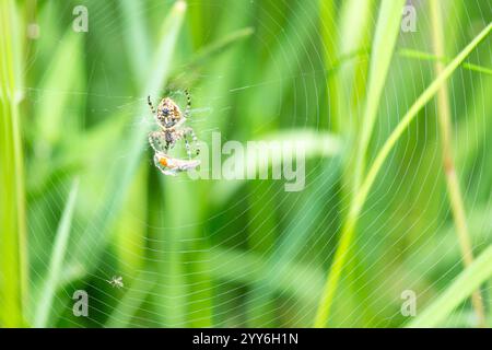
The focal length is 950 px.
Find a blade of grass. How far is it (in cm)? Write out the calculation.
Pixel: (56, 260)
Edges: (39, 327), (77, 179)
Size in pixels = √((77 − 39)² + (327 − 179)²) = 153 px
Physical size ≈ 3.6 cm
Distance from the camera = focal length × physical size / size in pixels = 950 × 3.6 / 153 = 22.4 cm
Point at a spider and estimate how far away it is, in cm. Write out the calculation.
Pixel: (172, 126)
Edges: (166, 97), (189, 158)
Size in pixels = √((189 − 166)² + (158 − 97)²) = 65 px
Physical size ≈ 1.5 cm
Distance from the camera = focal length × physical size / size in pixels = 950 × 1.5 / 65 = 21.9 cm
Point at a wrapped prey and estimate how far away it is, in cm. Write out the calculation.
Pixel: (173, 164)
Edges: (154, 162), (199, 164)
Size in pixels = √((199 − 154)² + (164 − 162)²) = 45 px
Physical size ≈ 1.0 cm
Distance from the camera = focal length × physical size / size in pixels = 950 × 1.0 / 45 = 21.1 cm
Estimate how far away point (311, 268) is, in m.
0.221
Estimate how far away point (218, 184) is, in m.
0.219
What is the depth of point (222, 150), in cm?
22.0
